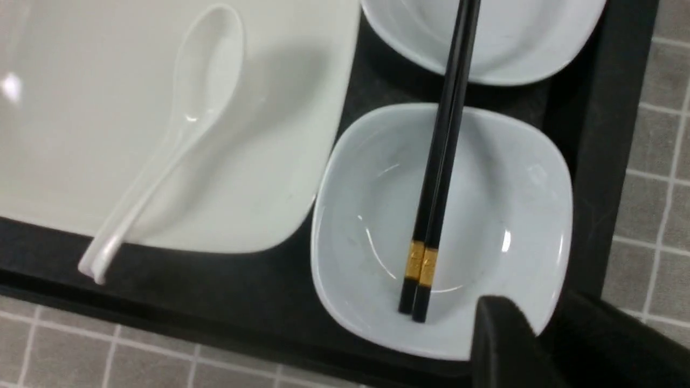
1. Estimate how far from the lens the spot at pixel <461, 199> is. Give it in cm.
27.8 cm.
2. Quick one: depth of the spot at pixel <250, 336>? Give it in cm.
27.6 cm.
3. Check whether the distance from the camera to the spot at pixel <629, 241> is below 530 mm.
Yep.
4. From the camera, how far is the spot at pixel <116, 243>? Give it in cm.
26.5 cm.
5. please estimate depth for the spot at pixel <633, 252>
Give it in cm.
27.5 cm.
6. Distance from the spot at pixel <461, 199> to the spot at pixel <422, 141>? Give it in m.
0.040 m.
